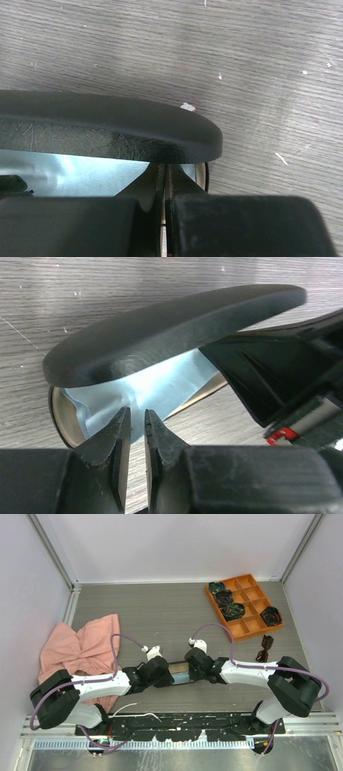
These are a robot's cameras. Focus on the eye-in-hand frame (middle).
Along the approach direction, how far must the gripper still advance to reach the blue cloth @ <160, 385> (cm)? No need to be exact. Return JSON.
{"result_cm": 3}
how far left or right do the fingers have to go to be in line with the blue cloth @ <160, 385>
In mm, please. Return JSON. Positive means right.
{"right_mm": 17}
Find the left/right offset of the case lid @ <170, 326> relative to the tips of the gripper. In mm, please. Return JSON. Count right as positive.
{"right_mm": 14}
